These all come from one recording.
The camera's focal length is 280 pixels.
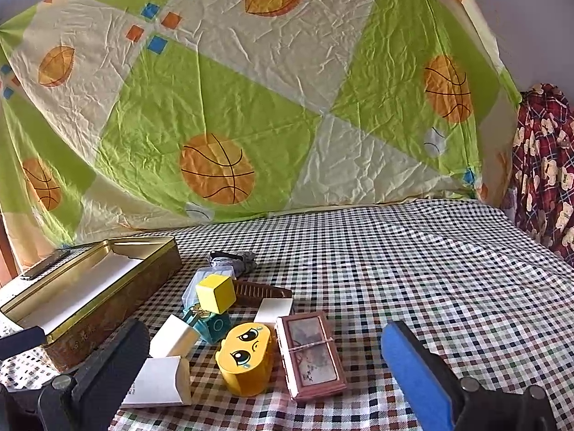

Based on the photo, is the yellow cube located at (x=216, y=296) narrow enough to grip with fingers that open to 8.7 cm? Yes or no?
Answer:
yes
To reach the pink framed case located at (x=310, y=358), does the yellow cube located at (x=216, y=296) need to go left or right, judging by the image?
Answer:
right
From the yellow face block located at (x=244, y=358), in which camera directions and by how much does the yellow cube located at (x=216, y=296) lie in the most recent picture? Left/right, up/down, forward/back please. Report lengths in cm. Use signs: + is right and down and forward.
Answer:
(-3.0, -3.9, 5.5)
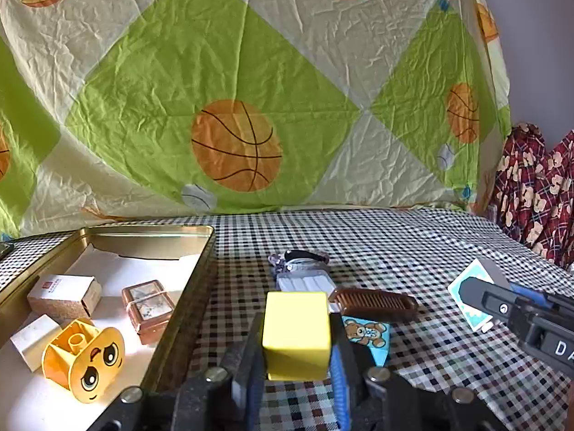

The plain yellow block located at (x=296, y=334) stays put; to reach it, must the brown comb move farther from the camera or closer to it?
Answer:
closer
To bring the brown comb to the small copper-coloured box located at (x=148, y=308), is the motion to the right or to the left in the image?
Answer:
left
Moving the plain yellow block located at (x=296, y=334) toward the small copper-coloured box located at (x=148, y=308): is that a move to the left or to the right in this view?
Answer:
left
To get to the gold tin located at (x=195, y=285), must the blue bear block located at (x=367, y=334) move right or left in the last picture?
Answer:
left
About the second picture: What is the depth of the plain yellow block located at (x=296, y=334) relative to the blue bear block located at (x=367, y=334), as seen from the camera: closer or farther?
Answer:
closer
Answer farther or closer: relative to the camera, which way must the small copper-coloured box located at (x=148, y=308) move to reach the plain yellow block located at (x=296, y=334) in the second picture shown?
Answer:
closer
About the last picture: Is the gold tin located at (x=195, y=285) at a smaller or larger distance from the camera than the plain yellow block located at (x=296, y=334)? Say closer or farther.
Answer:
farther
